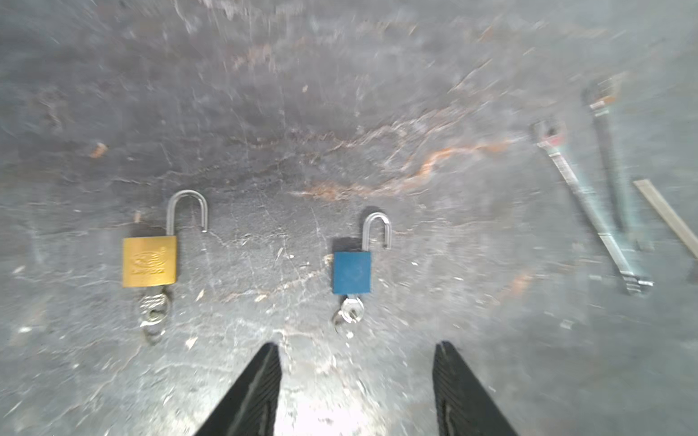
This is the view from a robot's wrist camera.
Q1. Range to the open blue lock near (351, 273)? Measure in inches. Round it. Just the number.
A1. 8

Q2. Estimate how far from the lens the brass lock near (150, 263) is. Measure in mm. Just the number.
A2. 164

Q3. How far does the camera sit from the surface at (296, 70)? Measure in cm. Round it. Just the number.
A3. 19

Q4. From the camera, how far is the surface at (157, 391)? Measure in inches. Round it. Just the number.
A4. 7

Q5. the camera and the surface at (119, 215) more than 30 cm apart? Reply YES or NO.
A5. NO

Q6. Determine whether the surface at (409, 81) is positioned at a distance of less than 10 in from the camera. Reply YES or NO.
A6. YES

